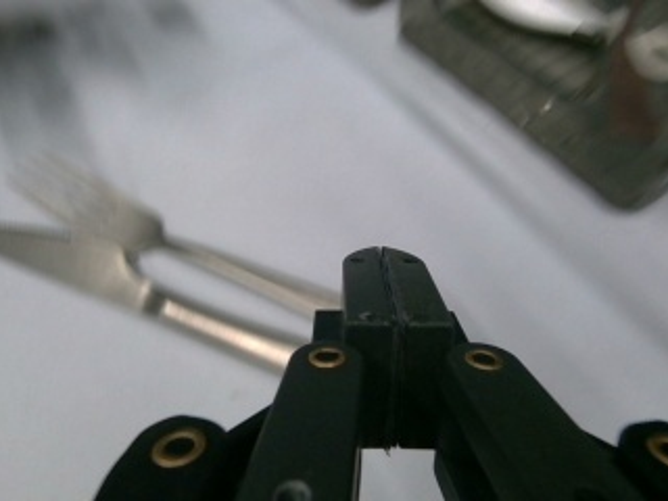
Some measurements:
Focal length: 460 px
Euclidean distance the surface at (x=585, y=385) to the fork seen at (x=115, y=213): 189mm.
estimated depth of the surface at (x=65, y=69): 261mm.
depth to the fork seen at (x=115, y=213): 195mm.
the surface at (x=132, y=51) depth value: 264mm.
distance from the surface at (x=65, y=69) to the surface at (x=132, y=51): 39mm.
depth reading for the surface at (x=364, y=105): 216mm.
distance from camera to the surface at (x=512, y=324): 152mm.
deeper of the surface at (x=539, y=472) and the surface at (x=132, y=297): The surface at (x=132, y=297).
